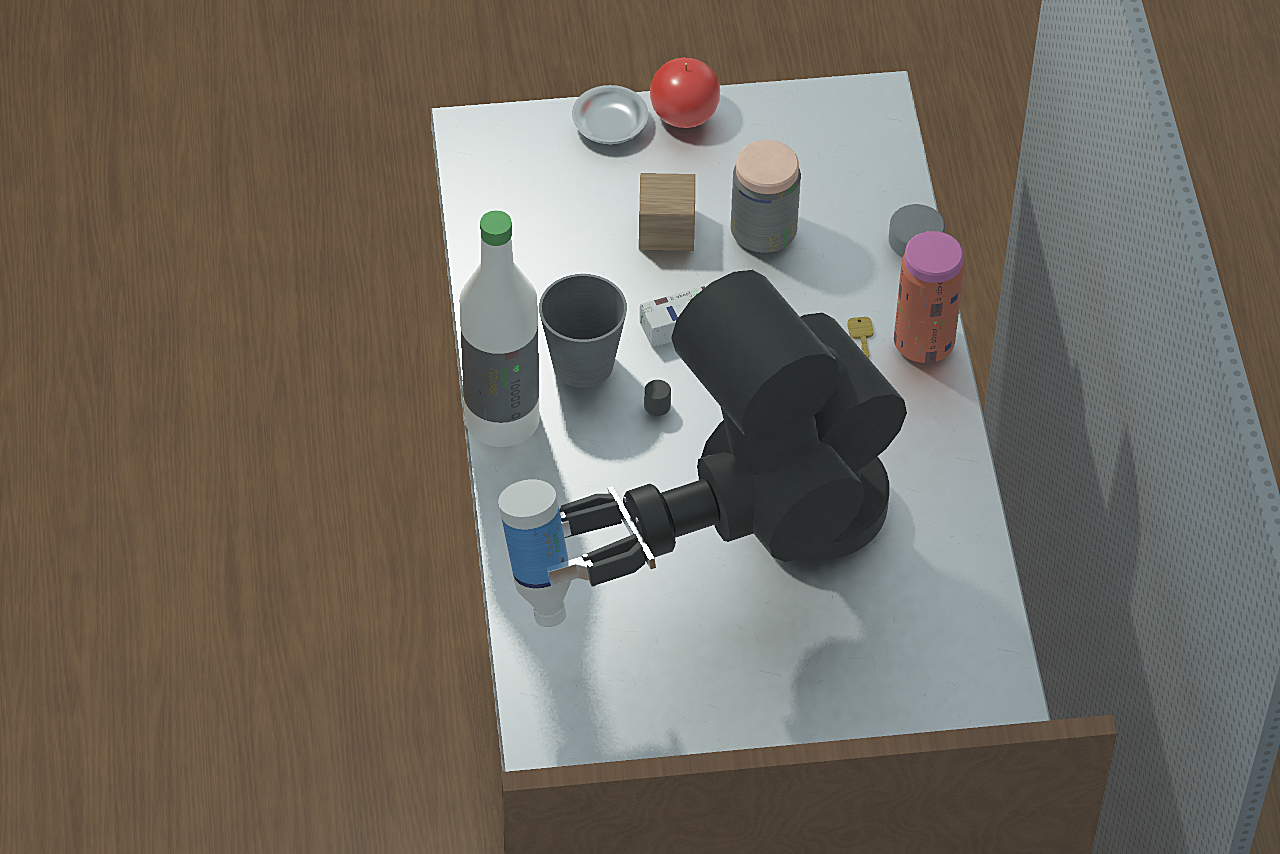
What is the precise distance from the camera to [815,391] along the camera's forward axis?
3.302 m

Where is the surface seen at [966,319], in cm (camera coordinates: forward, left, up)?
(490.7, -44.5, 14.6)

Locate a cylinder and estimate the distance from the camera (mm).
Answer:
(657, 397), 3621 mm

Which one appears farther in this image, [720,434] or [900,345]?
[900,345]

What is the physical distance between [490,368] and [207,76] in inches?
69.87

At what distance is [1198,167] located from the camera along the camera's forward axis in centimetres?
508.1

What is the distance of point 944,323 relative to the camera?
11.922 feet

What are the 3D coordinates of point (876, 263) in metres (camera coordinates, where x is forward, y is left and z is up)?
(3.767, -0.247, 0.171)

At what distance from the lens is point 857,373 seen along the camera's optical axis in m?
3.388

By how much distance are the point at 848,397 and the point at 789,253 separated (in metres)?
0.436

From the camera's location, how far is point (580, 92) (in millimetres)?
5155

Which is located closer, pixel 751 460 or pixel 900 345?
pixel 751 460

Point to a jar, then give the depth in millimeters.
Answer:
(765, 196), 3701 millimeters

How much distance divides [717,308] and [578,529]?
261mm

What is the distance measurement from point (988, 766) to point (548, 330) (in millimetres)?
693

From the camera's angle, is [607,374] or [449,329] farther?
[449,329]

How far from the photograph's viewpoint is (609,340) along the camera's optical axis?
3.597 meters

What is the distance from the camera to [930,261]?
3581 millimetres

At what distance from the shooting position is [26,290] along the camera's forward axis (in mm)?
4921
